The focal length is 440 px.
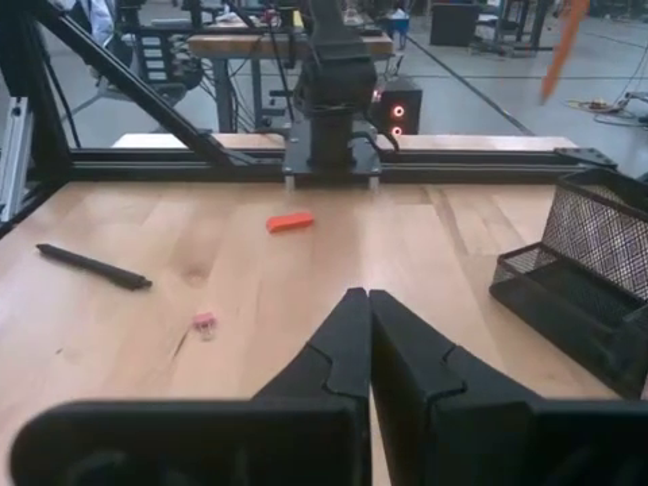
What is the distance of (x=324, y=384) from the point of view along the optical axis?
2.42 inches

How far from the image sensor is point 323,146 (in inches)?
21.95

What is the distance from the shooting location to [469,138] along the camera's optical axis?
721mm

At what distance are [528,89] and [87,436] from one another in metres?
4.864

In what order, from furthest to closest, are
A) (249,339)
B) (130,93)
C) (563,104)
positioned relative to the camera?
(563,104), (130,93), (249,339)

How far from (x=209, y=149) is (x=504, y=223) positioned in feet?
1.198

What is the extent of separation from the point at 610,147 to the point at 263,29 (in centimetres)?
259.5

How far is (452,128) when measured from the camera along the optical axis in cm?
321.4

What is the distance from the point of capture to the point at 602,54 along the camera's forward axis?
484.4 cm

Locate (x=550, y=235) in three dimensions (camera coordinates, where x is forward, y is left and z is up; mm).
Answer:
(374, -194, 6)

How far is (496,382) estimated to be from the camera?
61 millimetres

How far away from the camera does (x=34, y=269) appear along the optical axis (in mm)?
415

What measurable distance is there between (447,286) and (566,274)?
0.324ft

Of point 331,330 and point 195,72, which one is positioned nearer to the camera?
point 331,330

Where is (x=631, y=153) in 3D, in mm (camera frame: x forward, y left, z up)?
(2984, -2122, 619)

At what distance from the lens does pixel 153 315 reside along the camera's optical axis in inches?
14.21

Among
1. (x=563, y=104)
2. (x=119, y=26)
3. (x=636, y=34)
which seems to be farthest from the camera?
(x=636, y=34)

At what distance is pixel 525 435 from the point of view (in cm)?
3.5

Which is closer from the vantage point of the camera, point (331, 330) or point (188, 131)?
point (331, 330)

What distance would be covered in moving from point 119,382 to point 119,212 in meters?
0.265

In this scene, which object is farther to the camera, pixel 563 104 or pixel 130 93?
pixel 563 104

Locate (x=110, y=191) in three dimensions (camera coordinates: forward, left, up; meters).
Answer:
(0.556, 0.269, 0.065)

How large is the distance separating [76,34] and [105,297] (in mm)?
314
